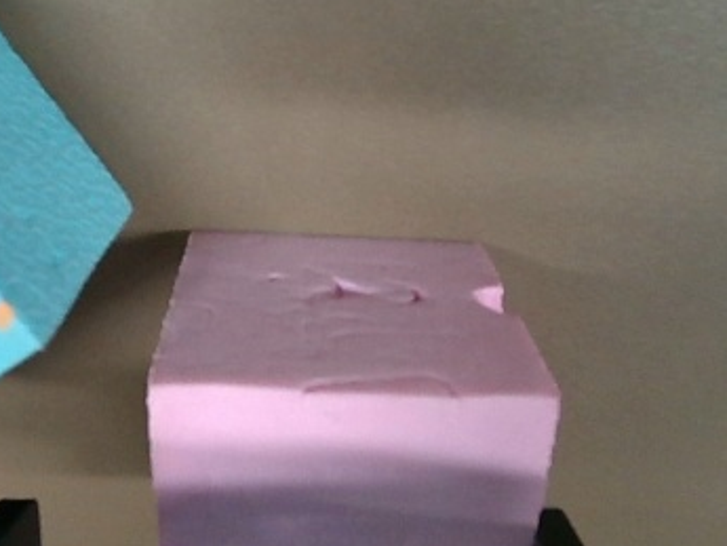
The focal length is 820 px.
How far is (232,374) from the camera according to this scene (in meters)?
0.123

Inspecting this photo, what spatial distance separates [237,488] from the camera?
0.417ft

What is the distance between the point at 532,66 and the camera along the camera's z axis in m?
0.161

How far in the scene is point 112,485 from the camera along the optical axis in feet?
0.653

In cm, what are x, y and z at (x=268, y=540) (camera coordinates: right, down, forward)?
(-1.5, 4.3, 13.2)

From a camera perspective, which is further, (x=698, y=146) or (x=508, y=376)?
(x=698, y=146)

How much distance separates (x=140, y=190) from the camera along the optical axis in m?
0.167

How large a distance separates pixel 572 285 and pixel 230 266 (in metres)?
0.077

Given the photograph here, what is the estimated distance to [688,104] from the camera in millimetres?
167

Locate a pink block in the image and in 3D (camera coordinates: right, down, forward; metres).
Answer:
(348, 454), at (-0.002, 0.028, 0.126)

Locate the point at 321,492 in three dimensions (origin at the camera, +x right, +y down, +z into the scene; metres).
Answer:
(-0.007, 0.034, 0.128)

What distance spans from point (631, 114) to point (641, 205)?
0.067 ft

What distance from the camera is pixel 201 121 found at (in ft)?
0.530

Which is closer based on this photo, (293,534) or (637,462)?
(293,534)

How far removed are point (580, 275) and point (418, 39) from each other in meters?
0.064

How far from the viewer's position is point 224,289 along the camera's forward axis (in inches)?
5.84
